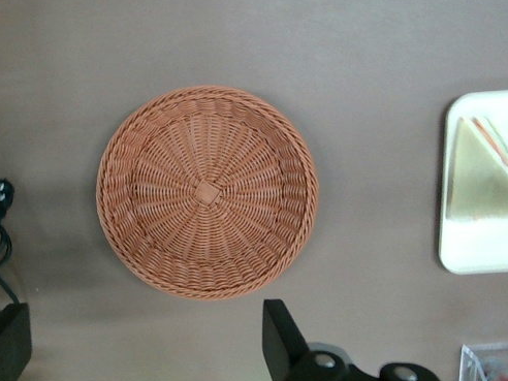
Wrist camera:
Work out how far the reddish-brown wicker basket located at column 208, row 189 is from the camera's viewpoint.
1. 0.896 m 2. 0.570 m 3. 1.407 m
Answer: 2.
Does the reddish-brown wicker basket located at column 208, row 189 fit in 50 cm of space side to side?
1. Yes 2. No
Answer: 1.
